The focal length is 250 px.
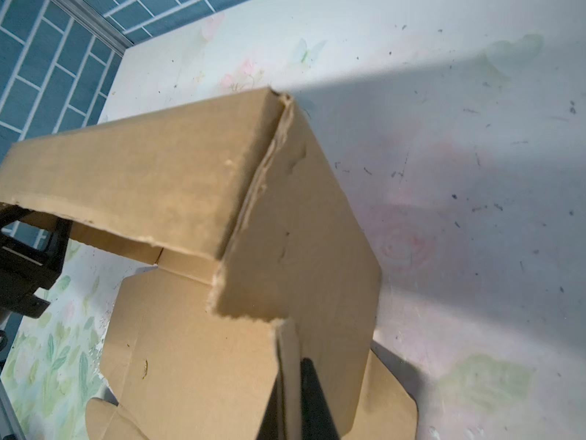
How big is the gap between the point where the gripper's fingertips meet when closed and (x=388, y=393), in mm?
116

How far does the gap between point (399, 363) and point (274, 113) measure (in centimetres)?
17.7

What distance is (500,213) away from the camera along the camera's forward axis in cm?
16.8

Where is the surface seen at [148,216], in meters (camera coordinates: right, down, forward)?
(-0.044, -0.001, 0.075)

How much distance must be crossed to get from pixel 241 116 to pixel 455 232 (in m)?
0.172

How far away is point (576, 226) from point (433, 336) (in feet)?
0.345

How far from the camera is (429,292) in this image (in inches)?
6.88

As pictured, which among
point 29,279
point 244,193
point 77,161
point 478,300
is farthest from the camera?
point 29,279

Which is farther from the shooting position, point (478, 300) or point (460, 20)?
point (460, 20)

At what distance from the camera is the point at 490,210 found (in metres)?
0.171

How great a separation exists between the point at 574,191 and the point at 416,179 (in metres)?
0.090

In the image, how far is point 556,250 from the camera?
0.150 metres

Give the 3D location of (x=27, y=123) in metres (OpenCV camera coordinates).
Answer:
(-0.552, -0.187, 0.525)

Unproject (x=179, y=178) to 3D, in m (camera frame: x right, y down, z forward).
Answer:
(-0.035, -0.012, 0.076)

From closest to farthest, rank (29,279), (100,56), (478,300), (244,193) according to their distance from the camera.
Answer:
(244,193)
(478,300)
(29,279)
(100,56)

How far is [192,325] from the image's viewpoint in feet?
0.850

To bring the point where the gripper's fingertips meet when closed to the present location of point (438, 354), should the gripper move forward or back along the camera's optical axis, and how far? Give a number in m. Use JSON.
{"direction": "forward", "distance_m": 0.070}

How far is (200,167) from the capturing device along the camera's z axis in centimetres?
7.4

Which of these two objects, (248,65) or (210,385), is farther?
(248,65)

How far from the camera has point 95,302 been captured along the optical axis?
38.4 centimetres

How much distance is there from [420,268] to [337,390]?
101mm

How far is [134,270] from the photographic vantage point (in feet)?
1.164

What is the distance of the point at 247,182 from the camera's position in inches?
2.66

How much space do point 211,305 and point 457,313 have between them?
6.75 inches

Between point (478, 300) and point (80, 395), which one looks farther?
point (80, 395)

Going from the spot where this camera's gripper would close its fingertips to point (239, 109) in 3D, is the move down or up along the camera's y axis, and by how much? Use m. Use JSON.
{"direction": "up", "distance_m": 0.085}

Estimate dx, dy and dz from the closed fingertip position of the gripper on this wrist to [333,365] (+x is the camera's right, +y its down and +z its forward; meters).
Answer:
(0.021, 0.015, 0.032)
